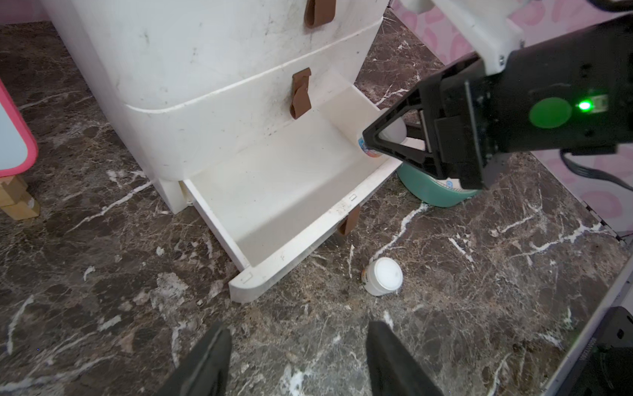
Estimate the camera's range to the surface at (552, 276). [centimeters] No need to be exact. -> 38
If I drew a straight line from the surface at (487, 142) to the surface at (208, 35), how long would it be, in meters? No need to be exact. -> 0.17
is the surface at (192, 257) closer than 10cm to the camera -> No.
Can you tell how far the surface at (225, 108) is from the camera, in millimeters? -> 184
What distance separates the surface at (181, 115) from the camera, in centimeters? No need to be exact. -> 16
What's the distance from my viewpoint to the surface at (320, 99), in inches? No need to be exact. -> 11
